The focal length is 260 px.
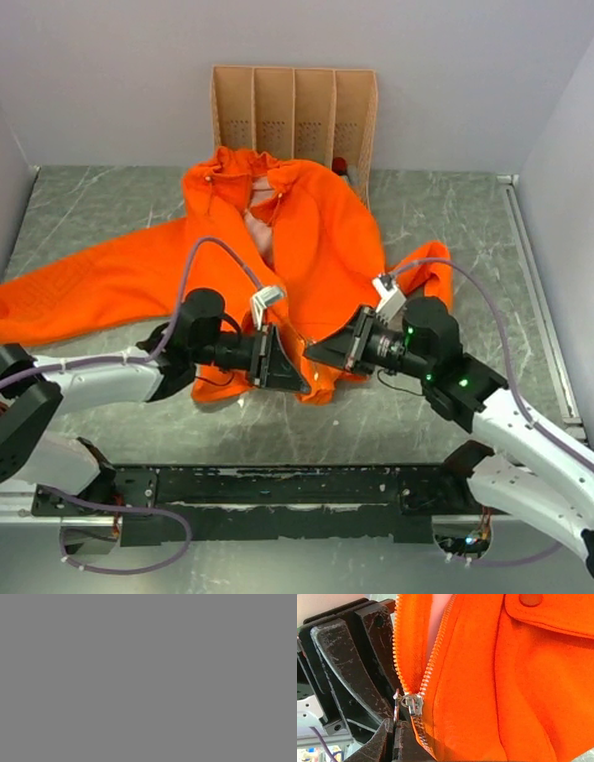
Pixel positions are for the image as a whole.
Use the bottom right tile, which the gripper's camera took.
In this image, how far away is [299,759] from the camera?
1242 millimetres

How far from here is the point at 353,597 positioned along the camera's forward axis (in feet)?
0.577

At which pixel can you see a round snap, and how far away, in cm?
[531, 597], 16.9 cm

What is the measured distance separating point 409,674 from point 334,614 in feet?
0.232

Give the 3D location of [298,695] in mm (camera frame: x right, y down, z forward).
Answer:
(-172, 20, 285)

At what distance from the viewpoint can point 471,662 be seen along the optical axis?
0.501 feet

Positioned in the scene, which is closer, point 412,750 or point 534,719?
point 412,750

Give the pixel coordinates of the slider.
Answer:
[412, 704]

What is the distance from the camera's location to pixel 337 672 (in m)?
0.157

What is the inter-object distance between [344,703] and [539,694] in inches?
5.20

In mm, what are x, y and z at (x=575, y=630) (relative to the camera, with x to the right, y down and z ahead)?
(72, -27, 162)

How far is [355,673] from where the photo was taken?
6.42 inches

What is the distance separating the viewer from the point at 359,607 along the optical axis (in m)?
0.170

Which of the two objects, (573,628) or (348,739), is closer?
(573,628)

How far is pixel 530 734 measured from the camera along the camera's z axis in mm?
162

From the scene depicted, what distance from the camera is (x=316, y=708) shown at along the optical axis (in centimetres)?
42.8

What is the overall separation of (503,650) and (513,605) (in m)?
0.028

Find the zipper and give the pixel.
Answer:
[441,638]

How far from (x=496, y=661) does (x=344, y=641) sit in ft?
0.312
